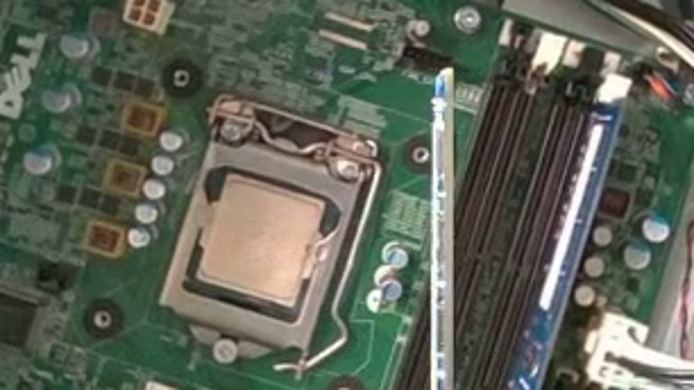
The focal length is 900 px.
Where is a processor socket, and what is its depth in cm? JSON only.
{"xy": [273, 225], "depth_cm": 26.4}
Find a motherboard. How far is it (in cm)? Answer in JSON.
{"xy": [123, 293], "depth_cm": 26.6}
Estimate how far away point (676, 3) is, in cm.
28.8
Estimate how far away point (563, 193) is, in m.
0.267
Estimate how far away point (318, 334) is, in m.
0.266
